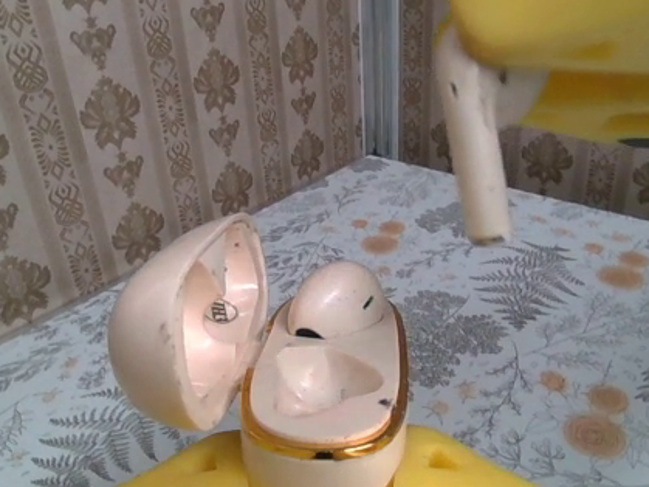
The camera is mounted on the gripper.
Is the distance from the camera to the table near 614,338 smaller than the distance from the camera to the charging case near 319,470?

no

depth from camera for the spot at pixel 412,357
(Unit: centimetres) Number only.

49

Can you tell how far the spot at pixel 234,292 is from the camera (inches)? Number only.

4

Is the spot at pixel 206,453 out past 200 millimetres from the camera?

no

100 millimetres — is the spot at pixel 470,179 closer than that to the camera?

yes

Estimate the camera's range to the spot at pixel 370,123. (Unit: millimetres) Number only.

921

